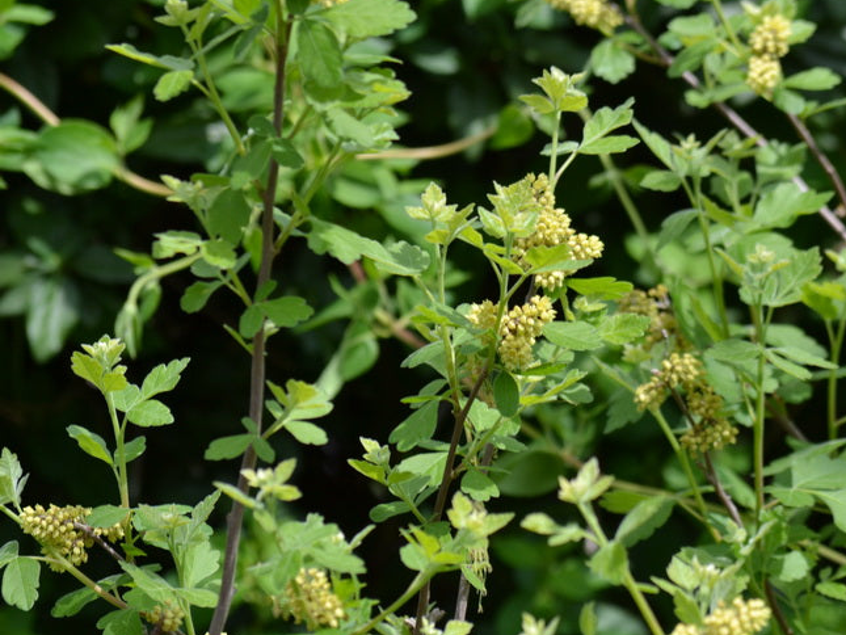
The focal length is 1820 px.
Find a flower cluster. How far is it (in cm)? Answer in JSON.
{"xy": [554, 232], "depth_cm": 38.1}
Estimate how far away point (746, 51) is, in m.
0.517
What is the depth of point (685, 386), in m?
0.449
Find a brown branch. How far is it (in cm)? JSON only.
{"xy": [446, 484], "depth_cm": 38.3}
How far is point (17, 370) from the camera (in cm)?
67.5
